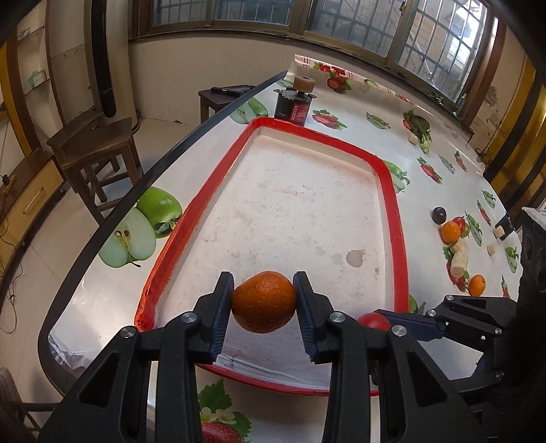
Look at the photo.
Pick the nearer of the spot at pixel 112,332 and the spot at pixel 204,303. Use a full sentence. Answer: The spot at pixel 112,332 and the spot at pixel 204,303 differ in depth, and the closer of them is the spot at pixel 204,303.
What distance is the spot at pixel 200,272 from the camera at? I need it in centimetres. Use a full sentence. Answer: The camera depth at the spot at pixel 200,272 is 16.6 centimetres.
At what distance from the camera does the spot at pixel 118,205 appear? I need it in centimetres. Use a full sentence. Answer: The camera depth at the spot at pixel 118,205 is 17.6 centimetres.
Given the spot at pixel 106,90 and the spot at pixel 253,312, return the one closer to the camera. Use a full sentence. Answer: Between the spot at pixel 106,90 and the spot at pixel 253,312, the one that comes first in depth is the spot at pixel 253,312.
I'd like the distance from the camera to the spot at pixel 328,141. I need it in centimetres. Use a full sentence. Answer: The estimated depth of the spot at pixel 328,141 from the camera is 27.9 centimetres.
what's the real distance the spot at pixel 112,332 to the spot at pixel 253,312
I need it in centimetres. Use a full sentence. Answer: The 3D distance between the spot at pixel 112,332 and the spot at pixel 253,312 comes to 12.2 centimetres.
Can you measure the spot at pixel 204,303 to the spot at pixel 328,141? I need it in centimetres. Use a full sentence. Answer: Measured in 3D, the distance from the spot at pixel 204,303 to the spot at pixel 328,141 is 27.3 centimetres.
